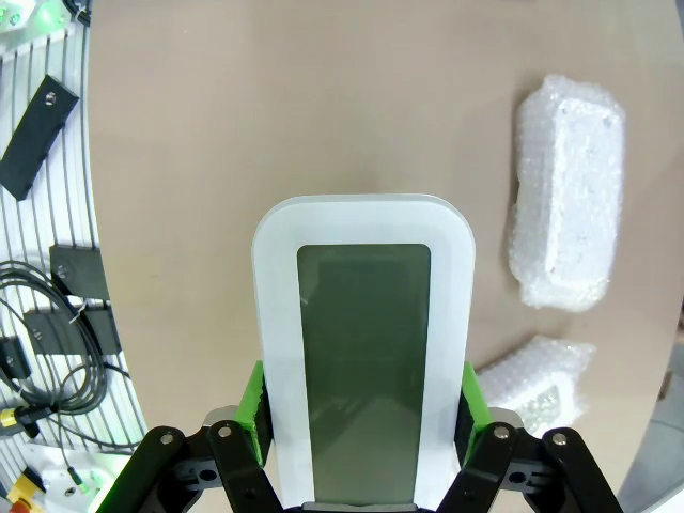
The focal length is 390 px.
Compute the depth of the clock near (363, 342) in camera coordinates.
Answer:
4.4 inches
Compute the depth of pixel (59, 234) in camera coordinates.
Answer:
15.2 inches
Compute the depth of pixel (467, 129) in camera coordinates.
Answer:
10.5 inches
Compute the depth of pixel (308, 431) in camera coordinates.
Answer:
4.6 inches
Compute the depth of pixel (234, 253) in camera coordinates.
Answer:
10.7 inches
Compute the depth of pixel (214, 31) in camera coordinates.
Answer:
9.1 inches
